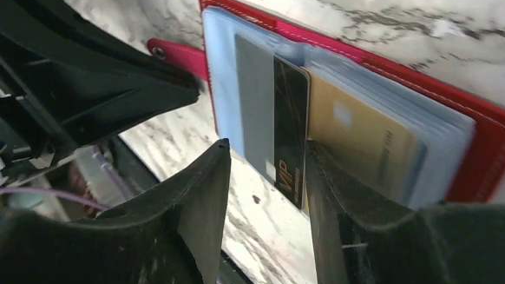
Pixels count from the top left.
- Pulling the card holder at pixel 501,132 to centre it in the picture: is the trailing edge its right or left side?
- right
- Which side edge of the frame is the card holder at pixel 501,132 farthest from: right or left?
- left
